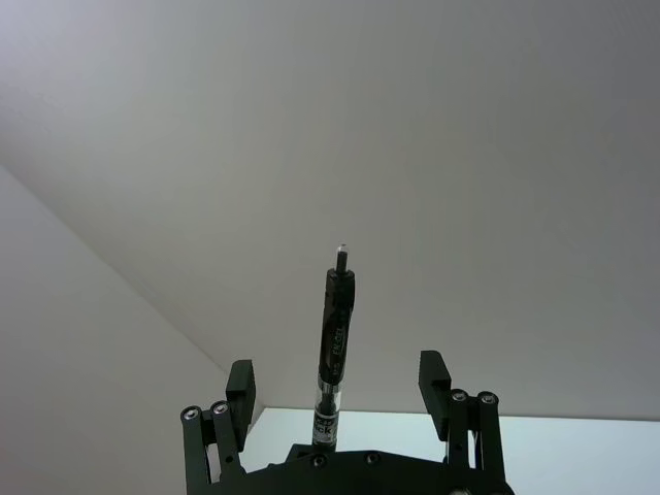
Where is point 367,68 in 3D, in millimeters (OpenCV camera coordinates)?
(28, -124, 280)

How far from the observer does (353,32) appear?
0.878 feet

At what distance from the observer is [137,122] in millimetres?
441

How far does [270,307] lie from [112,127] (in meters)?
0.31

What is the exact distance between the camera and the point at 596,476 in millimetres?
380

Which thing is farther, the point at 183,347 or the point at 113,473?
the point at 183,347

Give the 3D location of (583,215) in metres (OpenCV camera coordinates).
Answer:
(0.178, -0.023, 0.280)

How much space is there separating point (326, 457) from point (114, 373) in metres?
0.80

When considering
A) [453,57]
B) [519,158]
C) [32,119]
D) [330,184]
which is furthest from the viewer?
[32,119]

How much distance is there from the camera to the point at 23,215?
743mm

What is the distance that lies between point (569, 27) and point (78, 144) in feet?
1.83

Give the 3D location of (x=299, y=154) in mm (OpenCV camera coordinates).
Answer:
(-25, -84, 362)

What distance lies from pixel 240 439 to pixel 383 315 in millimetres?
339

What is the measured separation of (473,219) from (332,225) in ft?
0.46

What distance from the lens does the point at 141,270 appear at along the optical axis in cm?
72.9

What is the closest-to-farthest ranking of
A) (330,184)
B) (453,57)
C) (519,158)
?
(453,57)
(519,158)
(330,184)

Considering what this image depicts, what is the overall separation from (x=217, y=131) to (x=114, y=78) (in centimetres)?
12.7

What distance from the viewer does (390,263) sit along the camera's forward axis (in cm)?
40.4

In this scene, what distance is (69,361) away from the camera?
0.74 metres

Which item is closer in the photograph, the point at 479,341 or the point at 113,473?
the point at 479,341

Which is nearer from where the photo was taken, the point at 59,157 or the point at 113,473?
the point at 59,157

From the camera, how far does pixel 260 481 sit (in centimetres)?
10.9

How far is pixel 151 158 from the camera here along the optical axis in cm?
47.4
